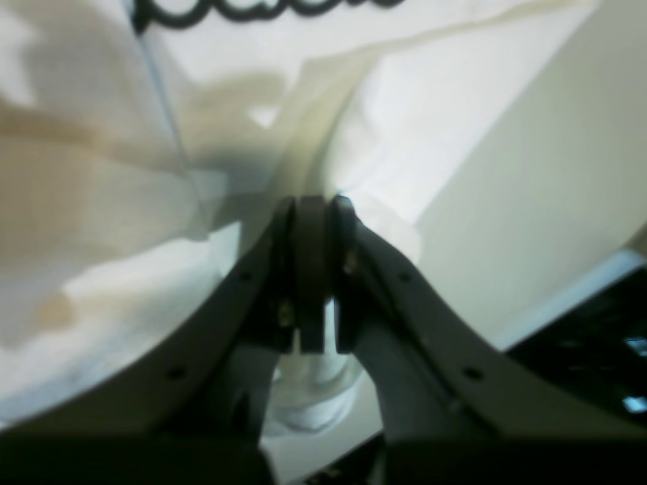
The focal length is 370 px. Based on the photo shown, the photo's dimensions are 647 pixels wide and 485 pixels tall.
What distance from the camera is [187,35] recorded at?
88 millimetres

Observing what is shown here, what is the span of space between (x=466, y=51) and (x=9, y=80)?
0.123 metres

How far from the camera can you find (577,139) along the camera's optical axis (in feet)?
0.623

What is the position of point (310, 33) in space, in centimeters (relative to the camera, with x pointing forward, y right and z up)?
(9.8, -0.3, 5.6)

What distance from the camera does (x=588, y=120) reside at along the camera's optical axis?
0.182 m

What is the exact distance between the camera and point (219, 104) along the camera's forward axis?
0.096 m

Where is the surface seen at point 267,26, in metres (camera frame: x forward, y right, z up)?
(0.093, -0.014, 0.054)

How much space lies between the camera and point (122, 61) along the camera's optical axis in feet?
0.275

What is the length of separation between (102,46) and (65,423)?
0.075m

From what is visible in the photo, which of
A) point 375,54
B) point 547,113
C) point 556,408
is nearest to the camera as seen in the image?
point 556,408

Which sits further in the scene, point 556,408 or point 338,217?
point 338,217

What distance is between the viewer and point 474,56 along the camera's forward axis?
12.3 centimetres

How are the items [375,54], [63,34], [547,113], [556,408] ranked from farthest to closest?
1. [547,113]
2. [375,54]
3. [63,34]
4. [556,408]

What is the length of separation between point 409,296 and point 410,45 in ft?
0.264

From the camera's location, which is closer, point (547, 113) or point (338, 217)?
point (338, 217)

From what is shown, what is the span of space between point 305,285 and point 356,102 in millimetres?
57

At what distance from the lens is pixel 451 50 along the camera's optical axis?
0.388ft

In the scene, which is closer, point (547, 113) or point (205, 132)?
point (205, 132)

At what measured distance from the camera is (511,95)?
0.468ft

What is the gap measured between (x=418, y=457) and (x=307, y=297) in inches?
2.26

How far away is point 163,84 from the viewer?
88 millimetres

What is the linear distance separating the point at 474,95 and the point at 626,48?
9.3cm

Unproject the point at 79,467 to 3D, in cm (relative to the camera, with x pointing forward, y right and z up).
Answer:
(3.9, -2.4, -2.3)
